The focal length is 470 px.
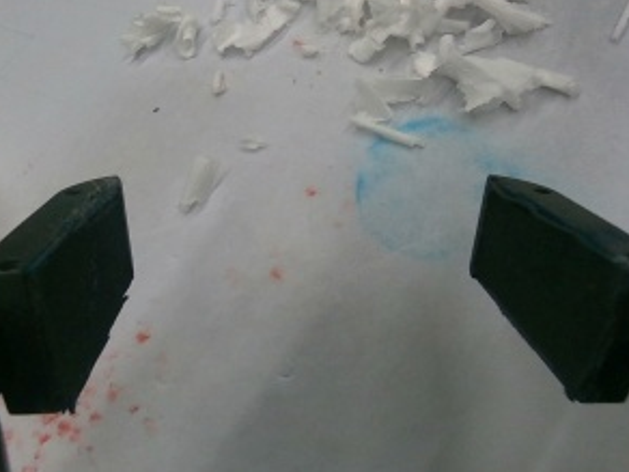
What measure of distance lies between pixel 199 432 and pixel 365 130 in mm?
105

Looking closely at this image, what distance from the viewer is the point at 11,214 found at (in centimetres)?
18.1

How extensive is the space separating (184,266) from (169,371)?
3.4 centimetres

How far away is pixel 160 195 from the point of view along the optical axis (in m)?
0.165

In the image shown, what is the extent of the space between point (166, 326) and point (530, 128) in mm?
123

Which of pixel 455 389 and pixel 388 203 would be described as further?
pixel 388 203

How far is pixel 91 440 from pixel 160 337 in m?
0.034

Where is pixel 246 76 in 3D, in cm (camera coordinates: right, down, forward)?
(-2.7, -6.3, 18.4)

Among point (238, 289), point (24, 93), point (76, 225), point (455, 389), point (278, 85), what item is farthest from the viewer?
point (24, 93)

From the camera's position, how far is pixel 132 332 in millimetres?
141

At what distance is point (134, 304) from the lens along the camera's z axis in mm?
146

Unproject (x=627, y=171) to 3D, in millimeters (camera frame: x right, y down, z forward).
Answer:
(82, -17, 128)

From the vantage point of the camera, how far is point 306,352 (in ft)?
0.412

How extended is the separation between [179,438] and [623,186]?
0.439 ft

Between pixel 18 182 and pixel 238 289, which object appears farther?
pixel 18 182

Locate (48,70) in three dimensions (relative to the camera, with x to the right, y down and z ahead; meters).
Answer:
(-0.135, -0.084, 0.226)

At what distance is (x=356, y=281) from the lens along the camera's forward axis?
132mm

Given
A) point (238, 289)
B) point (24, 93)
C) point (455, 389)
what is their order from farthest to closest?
point (24, 93) → point (238, 289) → point (455, 389)

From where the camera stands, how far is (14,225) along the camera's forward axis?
0.178 m

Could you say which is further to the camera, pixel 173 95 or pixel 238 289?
pixel 173 95

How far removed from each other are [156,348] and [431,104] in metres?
0.116

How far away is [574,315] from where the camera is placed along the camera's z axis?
0.265 ft

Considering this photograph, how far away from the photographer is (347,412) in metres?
0.116
